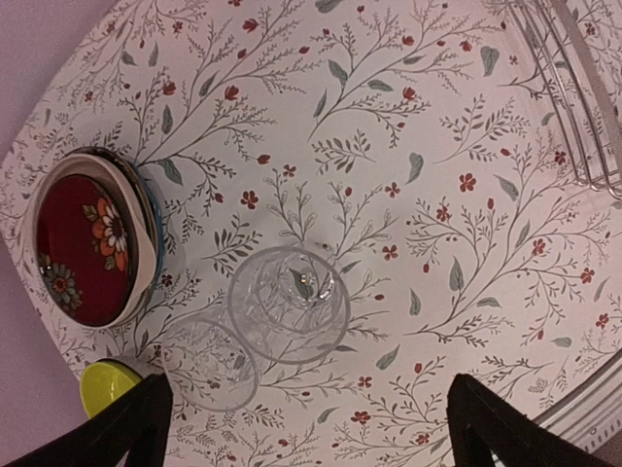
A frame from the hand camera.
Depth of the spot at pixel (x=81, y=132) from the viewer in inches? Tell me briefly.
Looks like 13.0 in.
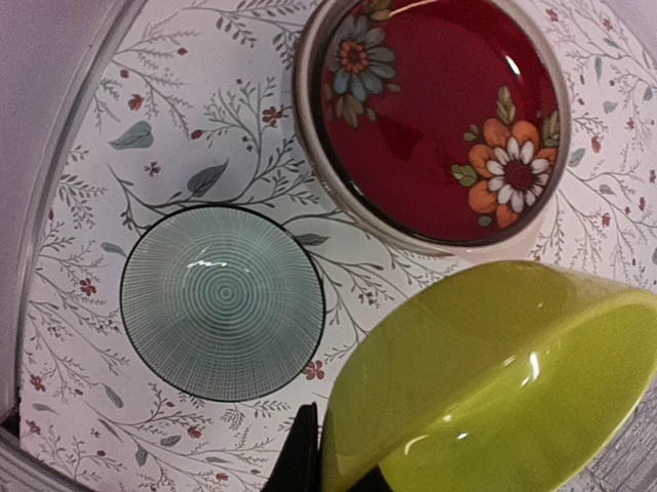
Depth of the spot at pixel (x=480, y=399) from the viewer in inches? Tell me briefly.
Looks like 4.6 in.
